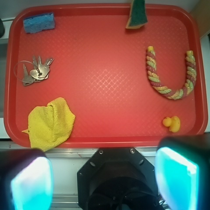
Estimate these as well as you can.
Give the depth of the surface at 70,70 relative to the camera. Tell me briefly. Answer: The depth at the surface at 70,70 is 29.5cm.
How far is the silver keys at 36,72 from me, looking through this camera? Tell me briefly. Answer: The depth of the silver keys at 36,72 is 28.6cm.
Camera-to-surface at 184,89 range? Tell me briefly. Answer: The surface at 184,89 lies at roughly 28.7cm from the camera.
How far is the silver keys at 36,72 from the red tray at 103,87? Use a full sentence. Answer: The estimated distance from the red tray at 103,87 to the silver keys at 36,72 is 13.7cm.
